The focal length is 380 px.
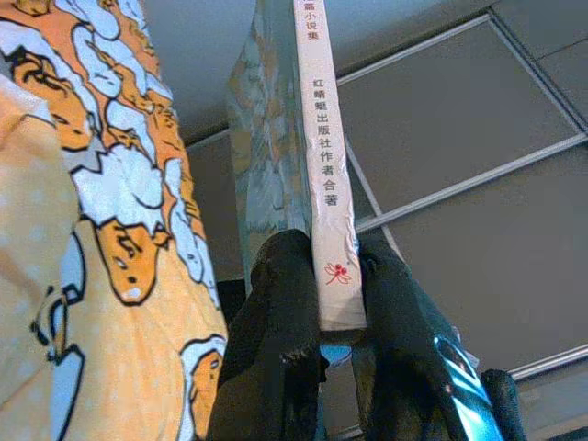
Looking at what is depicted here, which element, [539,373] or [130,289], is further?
[539,373]

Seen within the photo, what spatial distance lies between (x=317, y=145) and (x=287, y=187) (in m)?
0.040

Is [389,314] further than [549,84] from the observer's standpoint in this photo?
No

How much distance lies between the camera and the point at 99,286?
40.5cm

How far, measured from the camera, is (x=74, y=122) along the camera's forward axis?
0.483 m

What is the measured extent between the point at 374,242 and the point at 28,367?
0.290 meters

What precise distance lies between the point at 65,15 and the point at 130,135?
7.91 inches

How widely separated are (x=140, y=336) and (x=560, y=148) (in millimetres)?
1466

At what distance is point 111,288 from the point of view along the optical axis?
1.390ft

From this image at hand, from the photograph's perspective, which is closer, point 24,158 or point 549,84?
point 24,158

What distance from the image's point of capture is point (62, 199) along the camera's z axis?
307 millimetres

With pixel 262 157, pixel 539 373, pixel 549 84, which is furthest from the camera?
pixel 549 84

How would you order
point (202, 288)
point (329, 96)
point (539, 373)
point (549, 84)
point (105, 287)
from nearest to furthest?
point (329, 96) < point (105, 287) < point (202, 288) < point (539, 373) < point (549, 84)

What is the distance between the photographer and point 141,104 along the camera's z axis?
71.9cm

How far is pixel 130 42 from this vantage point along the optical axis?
0.797m

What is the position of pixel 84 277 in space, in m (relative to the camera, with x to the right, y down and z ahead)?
(-0.219, 0.054, 0.389)

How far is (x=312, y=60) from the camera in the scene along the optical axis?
0.322 ft

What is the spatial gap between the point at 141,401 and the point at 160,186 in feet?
1.195

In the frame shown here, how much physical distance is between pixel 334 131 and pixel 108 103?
2.021ft

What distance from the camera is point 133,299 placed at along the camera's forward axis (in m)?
0.459

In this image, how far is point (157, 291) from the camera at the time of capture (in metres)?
0.513

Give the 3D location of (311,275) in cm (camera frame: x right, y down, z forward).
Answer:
(0.3, 1.0, 7.5)

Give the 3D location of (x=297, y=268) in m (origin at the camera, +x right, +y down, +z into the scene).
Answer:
(0.000, 0.009, 0.075)
